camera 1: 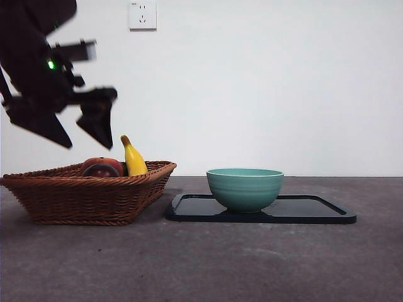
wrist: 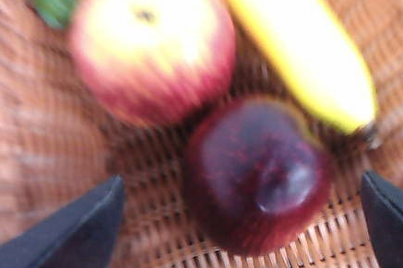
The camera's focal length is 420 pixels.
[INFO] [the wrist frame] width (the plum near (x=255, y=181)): 5.5 centimeters.
